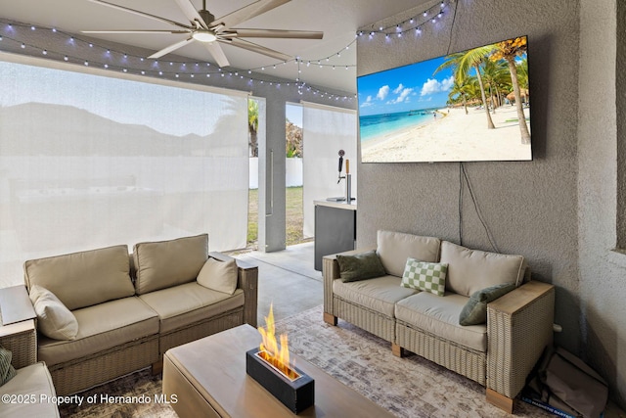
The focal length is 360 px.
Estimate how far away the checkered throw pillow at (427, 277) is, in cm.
286.3
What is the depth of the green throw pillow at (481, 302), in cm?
223.0
